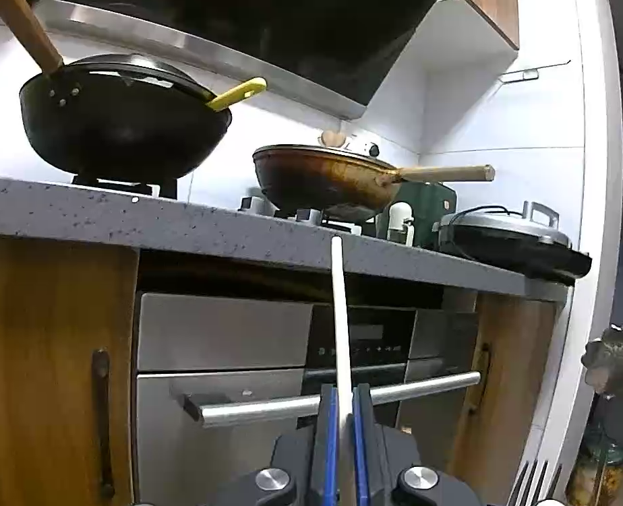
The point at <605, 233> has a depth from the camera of 91 centimeters.
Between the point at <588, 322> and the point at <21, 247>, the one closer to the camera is the point at <21, 247>.
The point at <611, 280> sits 99 centimeters from the camera.
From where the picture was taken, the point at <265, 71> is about 99 centimeters away.
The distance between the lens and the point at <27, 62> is 68 centimeters.
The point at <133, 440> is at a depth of 35 centimeters.
